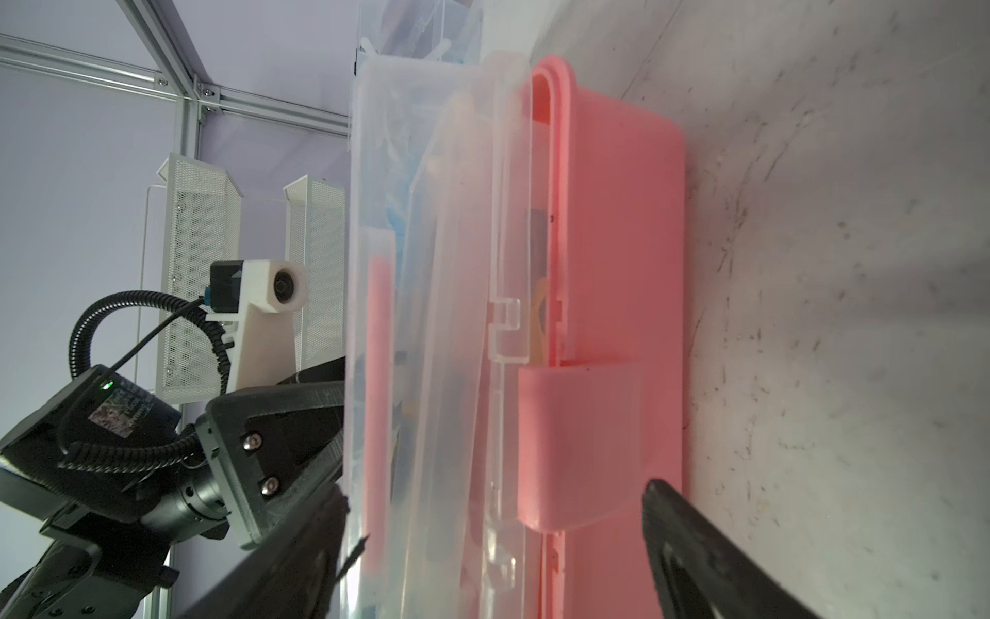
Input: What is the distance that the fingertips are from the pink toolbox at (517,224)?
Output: Looks like 81 millimetres.
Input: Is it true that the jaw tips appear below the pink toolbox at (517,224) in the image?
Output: Yes.
